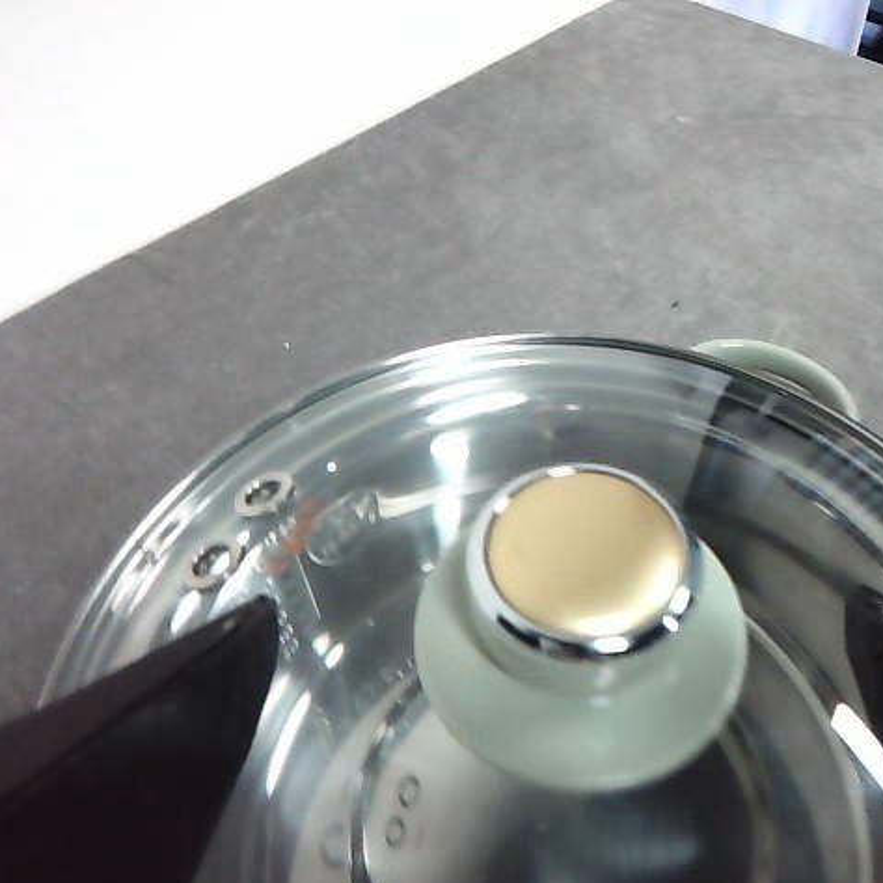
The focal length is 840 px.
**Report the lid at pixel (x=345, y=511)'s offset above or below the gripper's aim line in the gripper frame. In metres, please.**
0.034 down

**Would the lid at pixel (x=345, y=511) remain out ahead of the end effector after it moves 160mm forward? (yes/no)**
no

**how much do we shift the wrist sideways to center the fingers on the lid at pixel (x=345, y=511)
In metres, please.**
0.065 left

